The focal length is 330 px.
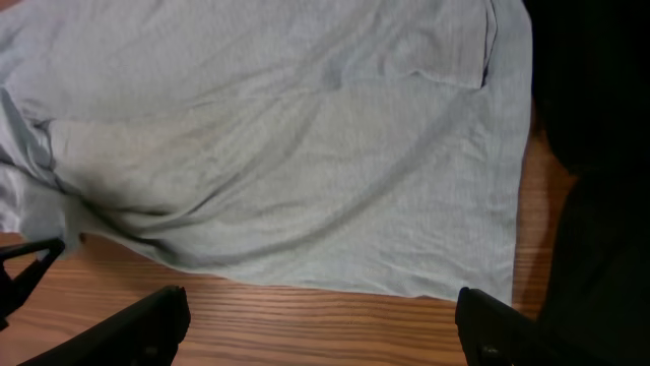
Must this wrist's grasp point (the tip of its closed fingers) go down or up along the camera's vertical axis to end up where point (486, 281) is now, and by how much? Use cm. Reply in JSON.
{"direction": "down", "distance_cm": 4.6}

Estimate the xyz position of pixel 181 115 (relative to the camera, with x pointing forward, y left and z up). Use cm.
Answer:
(30.5, 13.0, 6.2)

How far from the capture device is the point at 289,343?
36.0 centimetres

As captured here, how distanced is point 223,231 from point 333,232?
117mm

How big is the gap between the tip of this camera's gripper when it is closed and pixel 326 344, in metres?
0.28

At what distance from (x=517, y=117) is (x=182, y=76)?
27.0cm

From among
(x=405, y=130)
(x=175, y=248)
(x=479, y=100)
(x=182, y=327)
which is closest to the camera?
(x=182, y=327)

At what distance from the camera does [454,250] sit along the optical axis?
268 mm

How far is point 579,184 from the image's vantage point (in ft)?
0.72

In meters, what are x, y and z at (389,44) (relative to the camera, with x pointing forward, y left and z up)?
(0.232, -0.048, 0.097)

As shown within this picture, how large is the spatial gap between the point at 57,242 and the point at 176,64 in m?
0.27

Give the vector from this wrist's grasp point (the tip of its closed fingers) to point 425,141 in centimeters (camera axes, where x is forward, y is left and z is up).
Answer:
(15.2, -7.8, 6.5)

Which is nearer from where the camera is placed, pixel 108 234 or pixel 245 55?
pixel 245 55

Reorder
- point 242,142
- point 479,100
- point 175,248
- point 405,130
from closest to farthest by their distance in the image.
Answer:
1. point 479,100
2. point 405,130
3. point 242,142
4. point 175,248

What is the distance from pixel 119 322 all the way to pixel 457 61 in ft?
0.77

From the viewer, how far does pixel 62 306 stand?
0.48 metres

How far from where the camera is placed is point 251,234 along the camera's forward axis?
0.33m

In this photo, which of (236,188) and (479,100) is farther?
(236,188)

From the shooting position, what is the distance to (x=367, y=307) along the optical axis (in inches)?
12.36

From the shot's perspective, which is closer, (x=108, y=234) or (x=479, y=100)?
(x=479, y=100)

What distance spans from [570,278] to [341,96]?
0.21m

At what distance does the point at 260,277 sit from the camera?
0.34m

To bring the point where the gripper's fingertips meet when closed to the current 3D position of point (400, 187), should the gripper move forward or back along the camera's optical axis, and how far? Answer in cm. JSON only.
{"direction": "forward", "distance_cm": 17.0}

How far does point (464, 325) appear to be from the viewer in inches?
3.58

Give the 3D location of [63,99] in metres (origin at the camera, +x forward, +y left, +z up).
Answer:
(0.342, 0.271, 0.087)

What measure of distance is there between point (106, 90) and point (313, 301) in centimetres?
29.3

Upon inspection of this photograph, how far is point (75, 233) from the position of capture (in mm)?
395
